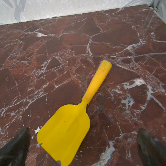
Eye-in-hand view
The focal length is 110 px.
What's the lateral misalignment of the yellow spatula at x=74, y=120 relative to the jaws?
Left by 0.5 inches.
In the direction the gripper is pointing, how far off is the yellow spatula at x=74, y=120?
3.3 inches.
